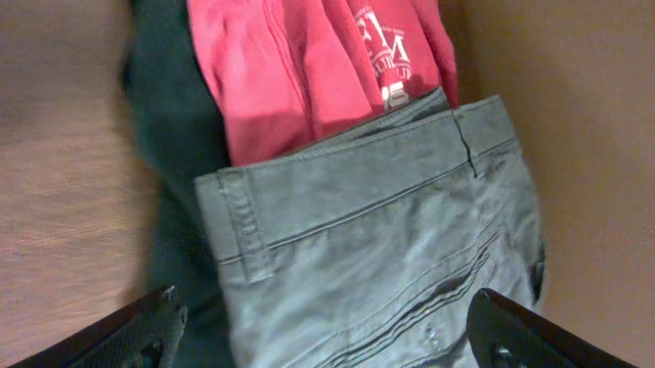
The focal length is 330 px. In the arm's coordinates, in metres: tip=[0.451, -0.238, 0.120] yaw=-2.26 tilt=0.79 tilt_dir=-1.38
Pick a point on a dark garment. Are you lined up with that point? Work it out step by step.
Dark garment: pixel (176, 113)
Spot straight below the gripper: (258, 282)
Error right in the image ≈ -0.031 m
Error up in the image ≈ 0.081 m
Image right, in the arm's axes = (cos(yaw), sin(yaw)) = (cos(-2.26), sin(-2.26)) = (-0.636, -0.772)
Image up, in the arm's axes = (-sin(yaw), cos(yaw)) = (0.772, -0.636)
Move = error right · image right + error up · image up = -0.031 · (-0.636, -0.772) + 0.081 · (0.772, -0.636) = (0.082, -0.028) m
Target = tip + move = (0.451, -0.238) + (0.082, -0.028) = (0.533, -0.266) m
Distance to move = √(0.082² + (-0.028)²) = 0.087 m
Lined up (within 0.02 m)? 0.087 ≥ 0.02, so no
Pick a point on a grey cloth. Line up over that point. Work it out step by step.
Grey cloth: pixel (364, 228)
Spot straight below the gripper: (258, 282)
Error right in the image ≈ 0.051 m
Error up in the image ≈ 0.023 m
Image right, in the arm's axes = (cos(yaw), sin(yaw)) = (cos(-2.26), sin(-2.26)) = (-0.636, -0.772)
Image up, in the arm's axes = (-sin(yaw), cos(yaw)) = (0.772, -0.636)
Move = error right · image right + error up · image up = 0.051 · (-0.636, -0.772) + 0.023 · (0.772, -0.636) = (-0.015, -0.054) m
Target = tip + move = (0.451, -0.238) + (-0.015, -0.054) = (0.436, -0.292) m
Distance to move = √((-0.015)² + (-0.054)²) = 0.056 m
Already lined up (within 0.02 m)? 0.056 ≥ 0.02, so no
